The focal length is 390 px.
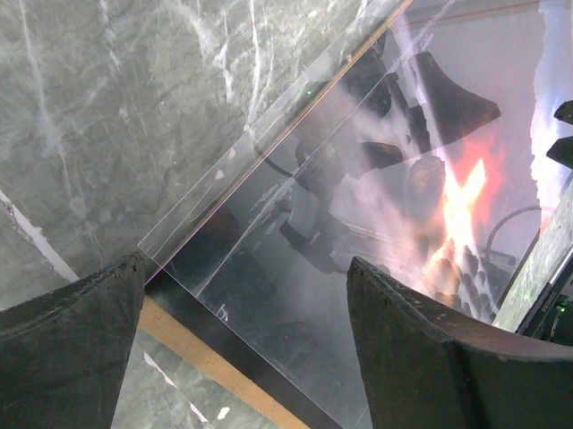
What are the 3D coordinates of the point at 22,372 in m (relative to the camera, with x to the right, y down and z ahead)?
(-0.050, 0.030, 0.070)

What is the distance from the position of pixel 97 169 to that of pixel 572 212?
1.786ft

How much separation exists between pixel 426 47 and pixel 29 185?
222 millimetres

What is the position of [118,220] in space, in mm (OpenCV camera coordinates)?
(-63, 2, 140)

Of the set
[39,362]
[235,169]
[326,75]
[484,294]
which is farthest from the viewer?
[484,294]

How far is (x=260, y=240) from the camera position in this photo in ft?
0.600

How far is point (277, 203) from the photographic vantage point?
0.607ft

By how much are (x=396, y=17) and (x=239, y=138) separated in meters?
0.118

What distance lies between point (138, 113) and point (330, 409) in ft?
0.694

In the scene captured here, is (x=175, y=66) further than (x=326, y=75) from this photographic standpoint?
No

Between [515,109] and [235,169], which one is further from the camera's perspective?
[515,109]

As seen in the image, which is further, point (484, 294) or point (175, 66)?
point (484, 294)

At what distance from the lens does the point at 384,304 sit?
4.13 inches

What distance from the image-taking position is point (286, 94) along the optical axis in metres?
0.177

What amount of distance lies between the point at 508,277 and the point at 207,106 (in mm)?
353

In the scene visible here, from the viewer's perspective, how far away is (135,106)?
0.136 metres

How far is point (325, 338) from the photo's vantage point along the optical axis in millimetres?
226

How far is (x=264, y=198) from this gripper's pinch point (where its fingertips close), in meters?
0.041

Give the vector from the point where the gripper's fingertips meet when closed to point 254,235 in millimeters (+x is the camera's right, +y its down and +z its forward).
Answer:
(1, -9, 32)

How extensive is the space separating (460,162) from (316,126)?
5.54 inches

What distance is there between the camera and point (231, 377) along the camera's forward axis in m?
0.188

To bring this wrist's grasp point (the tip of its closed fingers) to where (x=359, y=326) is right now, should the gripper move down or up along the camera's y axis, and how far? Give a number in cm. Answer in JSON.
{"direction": "down", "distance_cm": 1.9}

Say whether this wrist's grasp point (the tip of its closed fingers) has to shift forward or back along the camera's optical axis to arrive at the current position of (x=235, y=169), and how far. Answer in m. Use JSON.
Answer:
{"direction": "forward", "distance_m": 0.020}

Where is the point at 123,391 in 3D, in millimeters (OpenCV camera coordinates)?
(-68, 73, 155)

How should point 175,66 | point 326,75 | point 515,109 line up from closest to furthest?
point 175,66, point 326,75, point 515,109

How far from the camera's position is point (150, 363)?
16.1 cm

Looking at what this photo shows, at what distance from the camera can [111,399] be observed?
0.368ft
